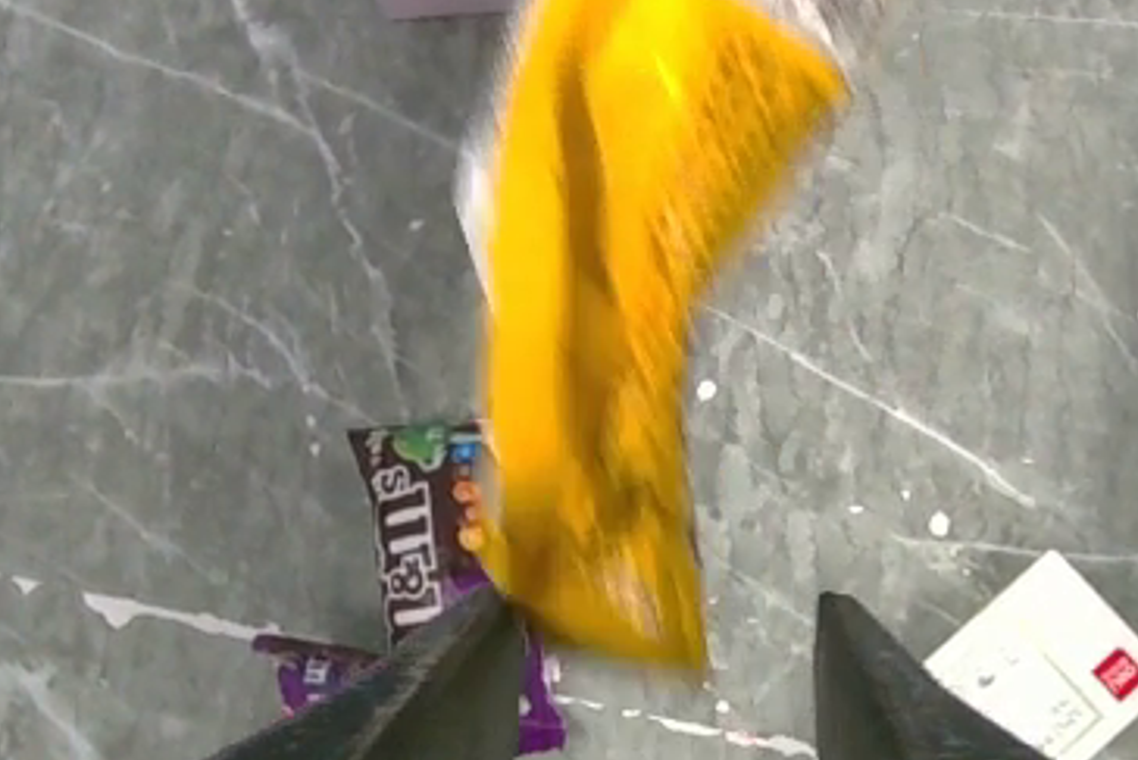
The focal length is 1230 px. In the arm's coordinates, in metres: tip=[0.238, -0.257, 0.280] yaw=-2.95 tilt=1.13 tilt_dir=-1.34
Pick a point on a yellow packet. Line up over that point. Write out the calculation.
Yellow packet: at (695, 23)
Spot straight below the gripper: (726, 631)
Error right in the image ≈ 0.002 m
Error up in the image ≈ 0.052 m
Image right, in the arm's axes = (cos(yaw), sin(yaw)) = (cos(-2.95), sin(-2.95)) = (-0.982, -0.190)
Image up, in the arm's axes = (-sin(yaw), cos(yaw)) = (0.190, -0.982)
Move = error right * image right + error up * image up = 0.002 * (-0.982, -0.190) + 0.052 * (0.190, -0.982) = (0.008, -0.051) m
Target = tip + move = (0.238, -0.257) + (0.008, -0.051) = (0.246, -0.308) m
Length of the move = sqrt(0.008^2 + (-0.051)^2) = 0.052 m
Lined up to begin with (within 0.02 m)? 0.052 >= 0.02, so no
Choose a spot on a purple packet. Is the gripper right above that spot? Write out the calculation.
Purple packet: at (417, 467)
Spot straight below the gripper: (726, 631)
Error right in the image ≈ -0.127 m
Error up in the image ≈ 0.091 m
Image right, in the arm's axes = (cos(yaw), sin(yaw)) = (cos(-2.95), sin(-2.95)) = (-0.982, -0.190)
Image up, in the arm's axes = (-sin(yaw), cos(yaw)) = (0.190, -0.982)
Move = error right * image right + error up * image up = -0.127 * (-0.982, -0.190) + 0.091 * (0.190, -0.982) = (0.142, -0.065) m
Target = tip + move = (0.238, -0.257) + (0.142, -0.065) = (0.380, -0.322) m
Length of the move = sqrt(0.142^2 + (-0.065)^2) = 0.156 m
Lined up (within 0.02 m)? 0.156 >= 0.02, so no
